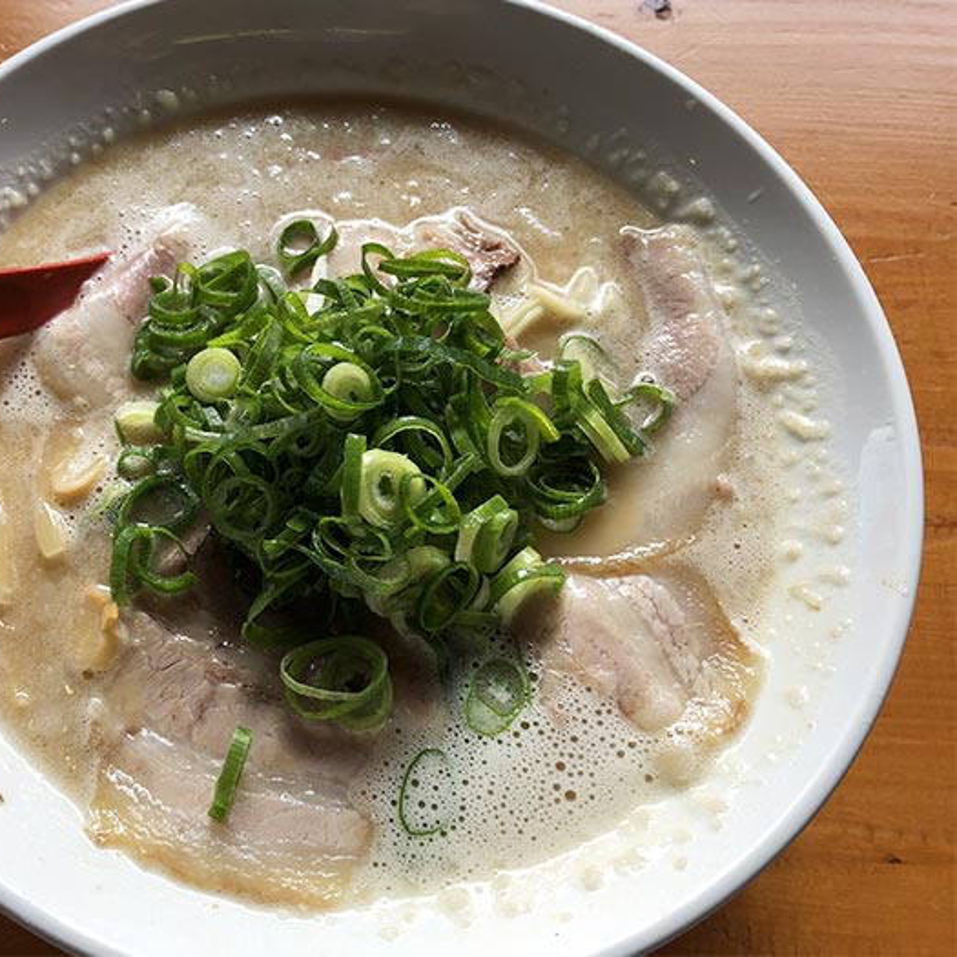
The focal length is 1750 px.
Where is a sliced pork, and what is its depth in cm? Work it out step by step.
Pixel: (693, 423)
Edges: (649, 551), (689, 237)
Span in the image = sqrt((689 - 649)^2 + (551 - 237)^2) = 317 px
Physical span: about 5.9 cm
Distance from the camera = focal length * physical span / span in the image = 1750 * 5.9 / 317 = 32.6 cm
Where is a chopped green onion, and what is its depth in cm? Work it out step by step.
Pixel: (358, 460)
Edges: (117, 427), (642, 454)
Span in the image = sqrt((642 - 117)^2 + (454 - 427)^2) = 526 px
Physical span: about 9.2 cm
Distance from the camera = focal length * physical span / span in the image = 1750 * 9.2 / 526 = 30.6 cm
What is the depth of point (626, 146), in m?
0.34
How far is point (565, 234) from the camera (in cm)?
34.2
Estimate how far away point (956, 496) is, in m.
0.34
